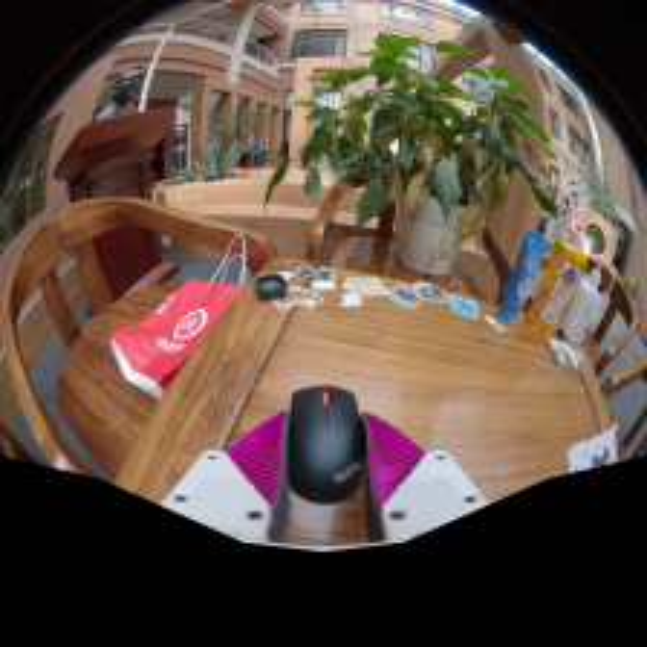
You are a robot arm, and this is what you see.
1. How far is it from point (x=362, y=267) over to point (x=408, y=339)? Use mm.
around 566 mm
2. Camera distance of point (x=391, y=518)? Use mm.
around 65 mm
3. how much further is point (x=408, y=339) than point (x=486, y=391) from the cam
Use mm.
around 59 mm
4. Need depth of point (x=362, y=267) from the camera. Use mm.
around 823 mm
